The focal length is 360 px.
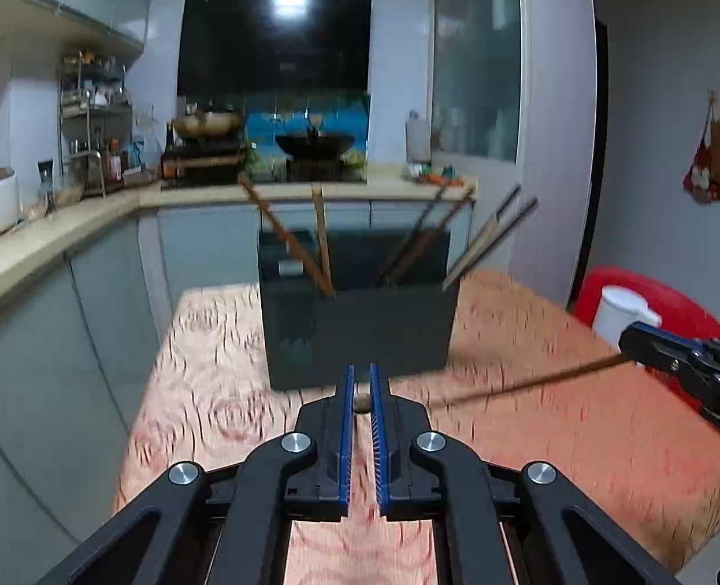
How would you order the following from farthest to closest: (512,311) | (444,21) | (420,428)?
(444,21), (512,311), (420,428)

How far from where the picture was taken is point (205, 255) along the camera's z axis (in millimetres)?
1127

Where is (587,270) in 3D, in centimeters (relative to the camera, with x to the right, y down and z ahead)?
(161.4, -15.1, 215.1)

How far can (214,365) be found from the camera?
40.6 cm

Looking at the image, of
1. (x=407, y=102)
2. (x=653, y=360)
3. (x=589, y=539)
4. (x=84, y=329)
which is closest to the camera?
(x=589, y=539)

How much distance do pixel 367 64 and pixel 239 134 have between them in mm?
643

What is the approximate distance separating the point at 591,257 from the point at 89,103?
2917mm

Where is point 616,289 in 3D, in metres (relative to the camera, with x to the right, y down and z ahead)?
(0.660, -0.005, 0.746)

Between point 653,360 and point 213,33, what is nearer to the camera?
point 653,360

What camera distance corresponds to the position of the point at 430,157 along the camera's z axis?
1.58 metres

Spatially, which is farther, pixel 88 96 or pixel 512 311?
pixel 88 96

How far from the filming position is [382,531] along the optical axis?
0.23 metres

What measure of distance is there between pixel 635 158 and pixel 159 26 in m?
2.73

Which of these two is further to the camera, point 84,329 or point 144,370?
point 144,370

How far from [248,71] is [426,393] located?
146.8 cm

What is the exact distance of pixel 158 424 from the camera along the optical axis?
30.3 cm

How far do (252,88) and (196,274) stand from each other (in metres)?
0.83

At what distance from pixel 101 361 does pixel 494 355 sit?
91.9cm

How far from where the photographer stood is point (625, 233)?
1791 mm

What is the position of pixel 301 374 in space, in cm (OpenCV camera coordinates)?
(-6.2, 8.7, 36.6)

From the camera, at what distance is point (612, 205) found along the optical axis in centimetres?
185.9

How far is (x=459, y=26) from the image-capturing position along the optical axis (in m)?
1.15

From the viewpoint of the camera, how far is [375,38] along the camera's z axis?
1.38 meters
